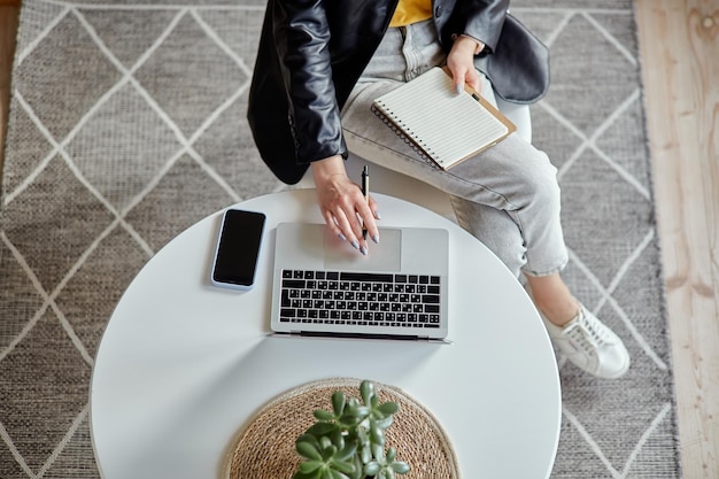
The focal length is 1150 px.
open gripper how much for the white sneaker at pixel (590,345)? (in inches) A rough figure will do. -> Somewhere near 4 inches.
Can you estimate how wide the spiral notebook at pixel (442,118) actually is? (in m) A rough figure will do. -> Something like 0.16 meters.
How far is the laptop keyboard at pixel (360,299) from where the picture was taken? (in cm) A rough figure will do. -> I'd estimate 195 centimeters.
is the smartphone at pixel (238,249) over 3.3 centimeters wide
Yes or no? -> yes
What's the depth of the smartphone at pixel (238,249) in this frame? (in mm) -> 1988 millimeters, roughly.
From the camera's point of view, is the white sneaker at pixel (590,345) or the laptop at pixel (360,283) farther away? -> The white sneaker is the farther one.
